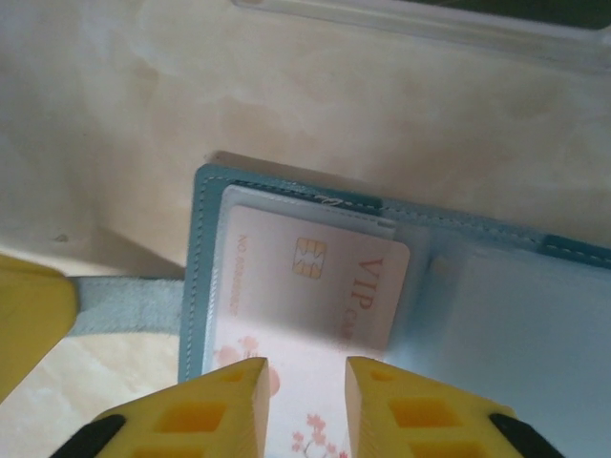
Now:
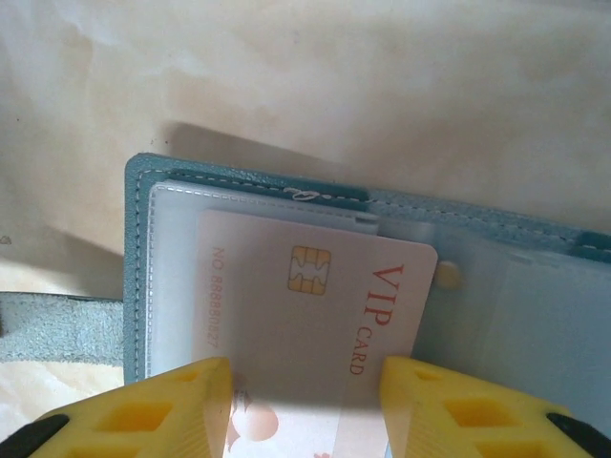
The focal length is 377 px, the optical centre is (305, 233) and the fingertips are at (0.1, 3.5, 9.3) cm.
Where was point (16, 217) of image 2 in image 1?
[75, 218]
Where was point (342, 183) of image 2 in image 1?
[361, 193]
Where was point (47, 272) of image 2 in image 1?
[98, 266]
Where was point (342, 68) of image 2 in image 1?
[367, 102]
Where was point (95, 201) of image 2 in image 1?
[151, 206]
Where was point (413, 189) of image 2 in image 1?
[424, 200]
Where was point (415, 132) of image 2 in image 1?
[426, 154]
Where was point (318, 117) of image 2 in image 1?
[347, 140]
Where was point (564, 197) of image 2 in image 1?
[543, 207]
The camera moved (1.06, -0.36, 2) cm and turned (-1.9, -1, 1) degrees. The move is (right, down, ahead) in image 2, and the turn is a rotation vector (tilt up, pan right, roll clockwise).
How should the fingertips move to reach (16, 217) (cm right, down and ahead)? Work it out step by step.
Same point in image 1: (75, 218)
Lens distortion: small
Corrected for the turn = (75, 218) rotated by (1.9, 1, -1) degrees = (83, 210)
Disparity in x = 83 - 16 = 67 px
Pixels from centre = 83 - 305 = -222 px
Depth = (focal length * move right - pixels from centre * move ahead) / disparity = (377 * 1.06 - (-222) * 2) / 67 = (399.62 - (-444)) / 67 = 843.62 / 67 = 12.6 cm
Right of the camera = (x - centre x) * depth / focal length = (16 - 305) * 12.6 / 377 = -9.7 cm
Down from the camera = (y - centre y) * depth / focal length = (217 - 233) * 12.6 / 377 = -0.5 cm
Offset = (right, down, depth) - fingertips = (-9.7, -0.5, 12.6) - (0.1, 3.5, 9.3) = (-9.8, -4.0, 3.3) cm
If I closed now, would that point be between the fingertips? no
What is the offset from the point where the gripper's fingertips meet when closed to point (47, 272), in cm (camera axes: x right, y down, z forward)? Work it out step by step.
Same point in image 1: (98, 266)
Lens distortion: small
Corrected for the turn = (98, 266) rotated by (1.9, 1, -1) degrees = (107, 257)
Disparity in x = 107 - 47 = 60 px
Pixels from centre = 107 - 305 = -198 px
Depth = (focal length * move right - pixels from centre * move ahead) / disparity = (377 * 1.06 - (-198) * 2) / 60 = (399.62 - (-396)) / 60 = 795.62 / 60 = 13.3 cm
Right of the camera = (x - centre x) * depth / focal length = (47 - 305) * 13.3 / 377 = -9.1 cm
Down from the camera = (y - centre y) * depth / focal length = (272 - 233) * 13.3 / 377 = 1.4 cm
Offset = (right, down, depth) - fingertips = (-9.1, 1.4, 13.3) - (0.1, 3.5, 9.3) = (-9.2, -2.1, 4.0) cm
If I closed now, would that point be between the fingertips? no
